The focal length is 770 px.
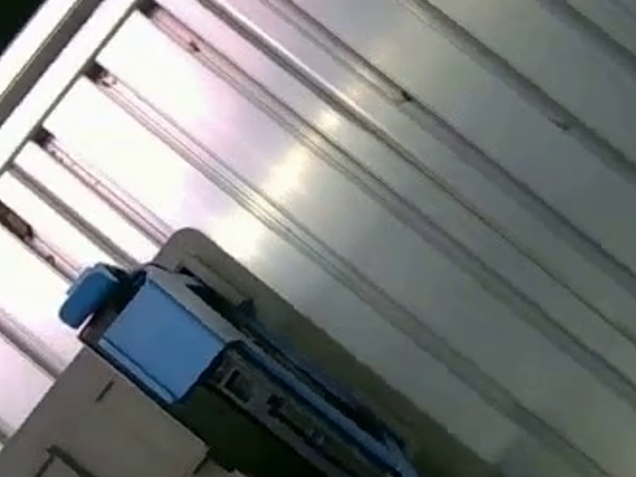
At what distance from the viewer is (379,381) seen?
1.141ft

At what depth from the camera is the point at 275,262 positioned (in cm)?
35.7

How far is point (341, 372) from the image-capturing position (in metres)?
0.348

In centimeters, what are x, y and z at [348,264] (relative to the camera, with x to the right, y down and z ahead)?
(1.4, 1.2, 35.8)

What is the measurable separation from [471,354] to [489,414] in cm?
2.8

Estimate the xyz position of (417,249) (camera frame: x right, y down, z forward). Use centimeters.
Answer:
(4.6, 0.5, 35.8)

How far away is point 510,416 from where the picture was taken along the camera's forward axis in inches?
13.82

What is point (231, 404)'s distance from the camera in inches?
7.74

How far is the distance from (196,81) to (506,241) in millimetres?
163

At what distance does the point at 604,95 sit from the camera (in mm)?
364

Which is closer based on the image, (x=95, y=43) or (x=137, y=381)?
(x=137, y=381)

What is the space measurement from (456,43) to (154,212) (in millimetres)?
163

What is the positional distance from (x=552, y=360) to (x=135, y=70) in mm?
238

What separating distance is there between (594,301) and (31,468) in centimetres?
26.7

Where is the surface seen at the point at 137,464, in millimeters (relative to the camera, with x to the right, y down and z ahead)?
(-82, 103, 338)

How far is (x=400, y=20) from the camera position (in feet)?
1.207

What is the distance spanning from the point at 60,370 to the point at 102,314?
0.174 metres

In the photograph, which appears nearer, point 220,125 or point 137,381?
point 137,381

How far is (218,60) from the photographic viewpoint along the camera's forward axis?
36.8cm

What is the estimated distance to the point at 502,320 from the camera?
35.4 centimetres

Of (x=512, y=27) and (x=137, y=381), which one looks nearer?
(x=137, y=381)
